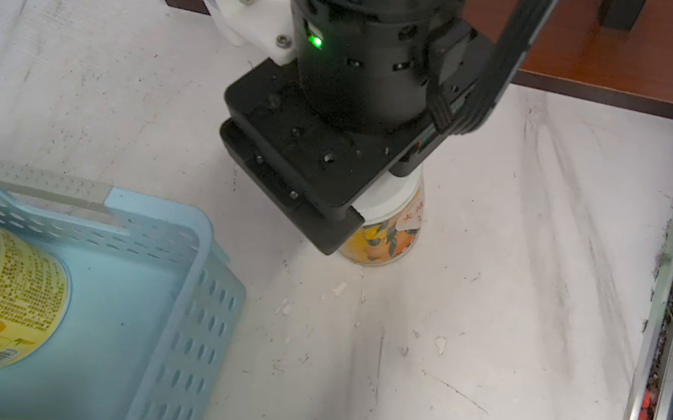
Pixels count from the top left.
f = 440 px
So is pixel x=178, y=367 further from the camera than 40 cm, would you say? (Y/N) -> N
